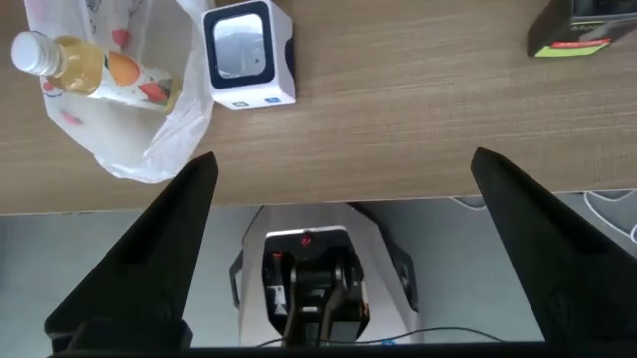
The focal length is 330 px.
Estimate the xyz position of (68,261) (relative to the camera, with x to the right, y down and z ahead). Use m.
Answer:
(-1.134, 0.384, 1.460)

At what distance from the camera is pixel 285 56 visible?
0.39m

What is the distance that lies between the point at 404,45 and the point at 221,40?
21.2cm

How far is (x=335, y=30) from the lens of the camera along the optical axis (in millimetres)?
399

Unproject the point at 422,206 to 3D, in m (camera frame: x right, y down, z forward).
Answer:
(0.352, 0.099, 1.088)

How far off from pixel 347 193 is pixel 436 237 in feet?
2.59

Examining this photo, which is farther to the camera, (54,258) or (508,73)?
(54,258)

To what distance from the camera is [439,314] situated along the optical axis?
3.546ft

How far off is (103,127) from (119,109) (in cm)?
3.3

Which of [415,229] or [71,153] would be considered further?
[415,229]

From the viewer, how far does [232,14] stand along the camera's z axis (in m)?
0.37

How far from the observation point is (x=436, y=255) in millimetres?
1077

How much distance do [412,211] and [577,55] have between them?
803 mm

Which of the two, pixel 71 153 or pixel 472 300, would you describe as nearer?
pixel 71 153

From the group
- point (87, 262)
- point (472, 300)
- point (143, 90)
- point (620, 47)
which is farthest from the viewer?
point (87, 262)

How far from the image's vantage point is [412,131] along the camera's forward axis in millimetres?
374

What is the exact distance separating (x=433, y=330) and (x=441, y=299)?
4.27 inches

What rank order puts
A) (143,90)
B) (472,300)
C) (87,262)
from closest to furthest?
1. (143,90)
2. (472,300)
3. (87,262)

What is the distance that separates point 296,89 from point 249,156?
0.11 metres

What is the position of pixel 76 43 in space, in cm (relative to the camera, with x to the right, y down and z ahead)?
(-26.7, -14.8, 35.6)

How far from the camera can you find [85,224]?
4.696ft

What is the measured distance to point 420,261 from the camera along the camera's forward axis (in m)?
1.09

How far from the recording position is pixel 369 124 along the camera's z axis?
0.39 m
